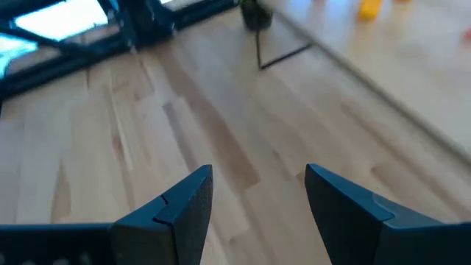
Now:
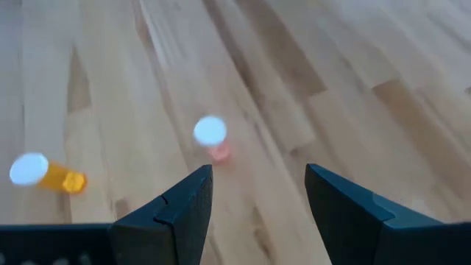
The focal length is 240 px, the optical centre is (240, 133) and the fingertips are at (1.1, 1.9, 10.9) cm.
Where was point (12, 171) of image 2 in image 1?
out of view
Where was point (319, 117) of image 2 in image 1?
[252, 207]
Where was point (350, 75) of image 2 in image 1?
[279, 166]
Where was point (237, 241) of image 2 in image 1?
out of view
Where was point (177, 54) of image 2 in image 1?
[142, 159]
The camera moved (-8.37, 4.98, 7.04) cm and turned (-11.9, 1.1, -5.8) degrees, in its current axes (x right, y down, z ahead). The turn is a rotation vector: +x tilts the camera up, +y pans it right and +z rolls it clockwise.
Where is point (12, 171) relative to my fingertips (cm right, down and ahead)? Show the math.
Match in image 1: out of view, so can't triangulate
Depth: about 21.3 cm
Right of the camera: about -20.5 cm
Down from the camera: about 3.5 cm
From the fingertips = (right, down, depth) - fingertips = (-20.5, 3.5, 21.3) - (1.1, 1.9, 10.9) = (-21.6, 1.6, 10.4) cm
Between the fingers? no
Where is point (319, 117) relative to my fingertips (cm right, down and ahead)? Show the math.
Match in image 1: (252, 207)
Lens distortion: small
Corrected for the turn = (252, 207) rotated by (11.9, -1.1, 5.8) degrees = (242, 156)
Parallax in x = 242 - 319 = -77 px
Pixels from centre = 242 - 240 = 2 px
Depth = (focal length * move right - pixels from centre * move ahead) / parallax = (240 * (-8.37) - 2 * 7.04) / (-77) = (-2008.8 - 14.08) / (-77) = -2022.88 / (-77) = 26.3 cm
Right of the camera = (x - centre x) * depth / focal length = (319 - 240) * 26.3 / 240 = 8.7 cm
Down from the camera = (y - centre y) * depth / focal length = (117 - 133) * 26.3 / 240 = -1.8 cm
From the fingertips = (right, down, depth) - fingertips = (8.7, -1.8, 26.3) - (1.1, 1.9, 10.9) = (7.6, -3.7, 15.4) cm
Between the fingers? no
